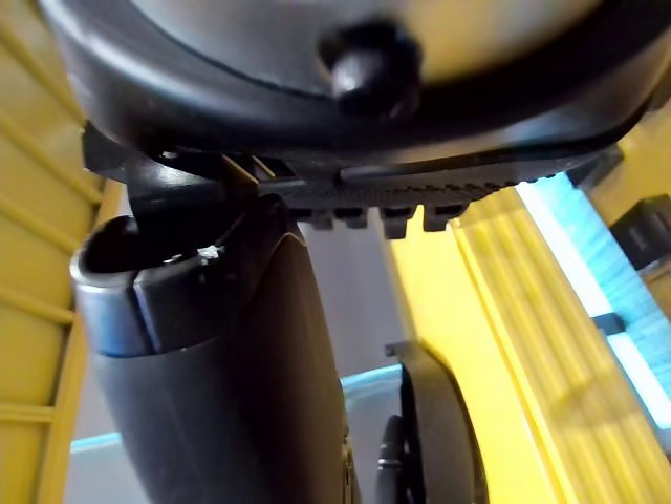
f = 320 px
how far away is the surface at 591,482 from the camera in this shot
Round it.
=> 12 cm
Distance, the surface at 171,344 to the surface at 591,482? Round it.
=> 16 cm
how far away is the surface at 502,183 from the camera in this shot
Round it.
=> 7 cm
